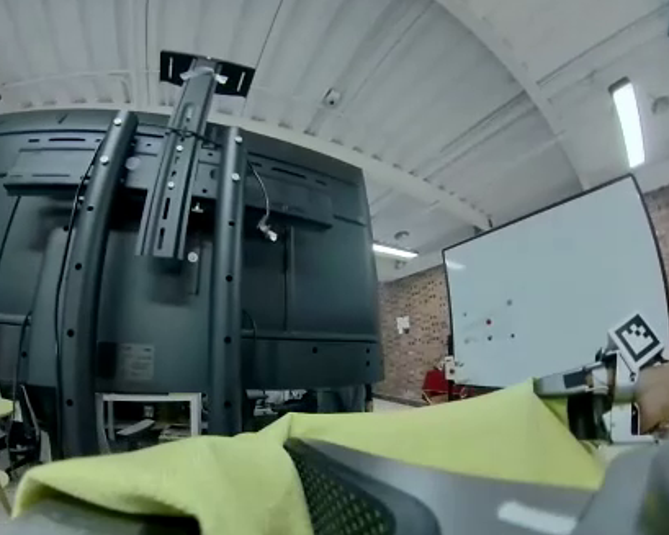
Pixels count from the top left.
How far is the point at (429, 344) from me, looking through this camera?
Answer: 396.9 centimeters
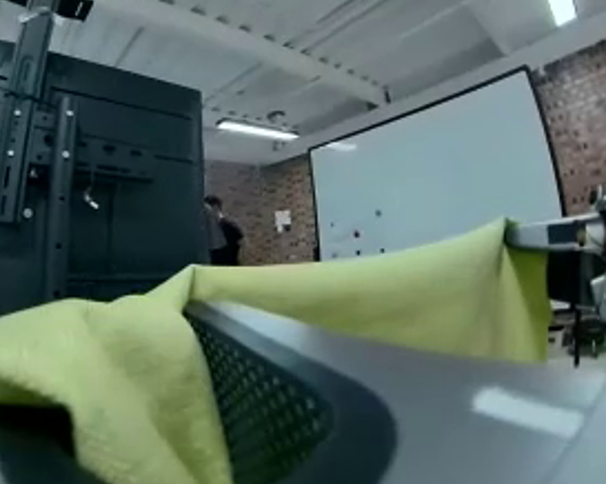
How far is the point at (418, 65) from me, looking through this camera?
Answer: 349.6 centimeters
